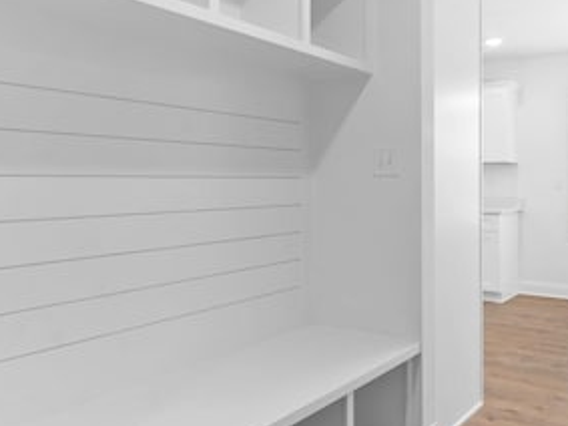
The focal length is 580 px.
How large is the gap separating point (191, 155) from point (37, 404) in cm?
94

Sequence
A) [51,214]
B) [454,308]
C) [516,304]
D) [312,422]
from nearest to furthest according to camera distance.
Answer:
[51,214]
[312,422]
[454,308]
[516,304]

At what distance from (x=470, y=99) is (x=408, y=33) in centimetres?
66

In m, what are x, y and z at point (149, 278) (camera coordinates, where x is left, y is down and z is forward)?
(0.45, 0.22, 2.14)

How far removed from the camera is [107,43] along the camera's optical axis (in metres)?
1.94

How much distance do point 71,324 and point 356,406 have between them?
4.39 ft

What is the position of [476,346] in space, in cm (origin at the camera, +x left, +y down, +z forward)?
(-103, 70, 298)

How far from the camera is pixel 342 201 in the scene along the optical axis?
8.63 feet

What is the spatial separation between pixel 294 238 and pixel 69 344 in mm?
1082

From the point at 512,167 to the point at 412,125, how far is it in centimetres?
421

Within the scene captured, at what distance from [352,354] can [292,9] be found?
1352 mm

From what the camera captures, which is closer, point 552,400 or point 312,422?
point 312,422

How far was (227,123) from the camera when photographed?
2361mm

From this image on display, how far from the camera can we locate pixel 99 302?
199cm

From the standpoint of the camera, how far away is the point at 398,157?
2.43 m

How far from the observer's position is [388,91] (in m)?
2.44

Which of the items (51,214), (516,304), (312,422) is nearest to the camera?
(51,214)

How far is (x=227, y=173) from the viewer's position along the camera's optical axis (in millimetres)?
2378

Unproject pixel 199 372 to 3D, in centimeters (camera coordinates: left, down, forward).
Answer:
(28, 57, 221)

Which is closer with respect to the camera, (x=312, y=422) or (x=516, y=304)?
(x=312, y=422)

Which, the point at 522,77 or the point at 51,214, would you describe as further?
the point at 522,77

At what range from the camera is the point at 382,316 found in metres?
2.52

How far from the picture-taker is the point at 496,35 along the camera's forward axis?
5.03 metres
